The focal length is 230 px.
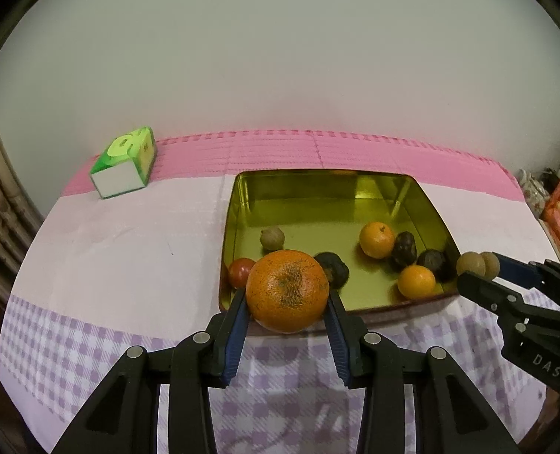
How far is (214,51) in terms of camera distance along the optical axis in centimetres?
31.9

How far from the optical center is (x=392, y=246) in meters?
0.221

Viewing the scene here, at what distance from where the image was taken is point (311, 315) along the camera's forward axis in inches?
3.84

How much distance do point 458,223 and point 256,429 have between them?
37.9cm

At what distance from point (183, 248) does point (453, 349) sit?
1.060 feet

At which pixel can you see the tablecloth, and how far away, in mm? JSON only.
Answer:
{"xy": [118, 244], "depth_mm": 249}

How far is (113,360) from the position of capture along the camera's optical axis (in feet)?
0.497

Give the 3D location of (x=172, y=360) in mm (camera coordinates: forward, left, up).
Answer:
(62, 37, -45)

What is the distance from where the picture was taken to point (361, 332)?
78mm

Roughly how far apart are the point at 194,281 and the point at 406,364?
0.682 feet

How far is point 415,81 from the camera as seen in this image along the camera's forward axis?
345 millimetres

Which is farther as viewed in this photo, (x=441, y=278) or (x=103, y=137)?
(x=103, y=137)

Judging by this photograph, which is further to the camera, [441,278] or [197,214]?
[197,214]

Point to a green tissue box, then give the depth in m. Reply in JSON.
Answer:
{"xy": [125, 162], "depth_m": 0.286}

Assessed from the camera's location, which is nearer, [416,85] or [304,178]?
[304,178]

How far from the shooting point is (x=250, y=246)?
253 millimetres

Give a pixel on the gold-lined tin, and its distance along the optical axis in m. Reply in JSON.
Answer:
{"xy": [321, 184], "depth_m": 0.285}

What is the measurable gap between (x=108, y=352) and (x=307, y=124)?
498mm

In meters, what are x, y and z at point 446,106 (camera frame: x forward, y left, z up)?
(0.370, -0.385, 0.290)

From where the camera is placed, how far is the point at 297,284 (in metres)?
0.099
